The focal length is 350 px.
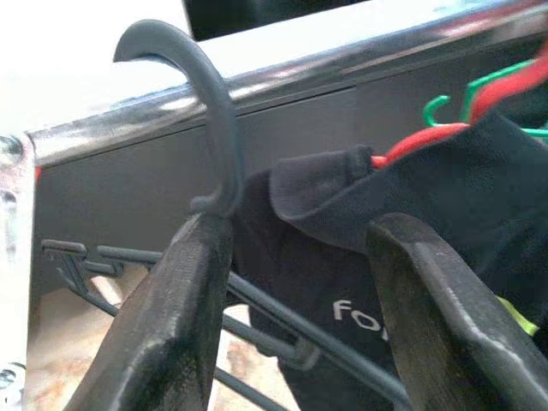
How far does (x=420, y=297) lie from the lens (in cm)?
6.7

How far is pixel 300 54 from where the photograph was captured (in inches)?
4.91

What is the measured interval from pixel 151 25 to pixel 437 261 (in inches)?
3.94

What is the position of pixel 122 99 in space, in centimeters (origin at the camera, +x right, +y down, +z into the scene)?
(-4.7, -3.2, 10.5)

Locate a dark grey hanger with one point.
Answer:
(220, 112)

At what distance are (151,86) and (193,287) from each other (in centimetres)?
7.1

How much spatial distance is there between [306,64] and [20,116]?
3.61 inches

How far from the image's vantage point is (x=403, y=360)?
78 mm

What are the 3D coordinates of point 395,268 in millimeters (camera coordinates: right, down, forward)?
(26, 14, 79)

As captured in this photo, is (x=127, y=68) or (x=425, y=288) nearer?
(x=425, y=288)

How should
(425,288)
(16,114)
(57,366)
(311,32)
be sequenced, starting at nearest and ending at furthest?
(425,288)
(16,114)
(311,32)
(57,366)

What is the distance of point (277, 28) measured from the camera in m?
0.12

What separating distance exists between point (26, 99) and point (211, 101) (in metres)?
0.05

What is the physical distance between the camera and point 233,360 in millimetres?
866

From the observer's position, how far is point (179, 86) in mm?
108

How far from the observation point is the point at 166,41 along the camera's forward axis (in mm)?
102

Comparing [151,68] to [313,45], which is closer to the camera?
[151,68]

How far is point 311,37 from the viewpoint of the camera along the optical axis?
4.79 inches
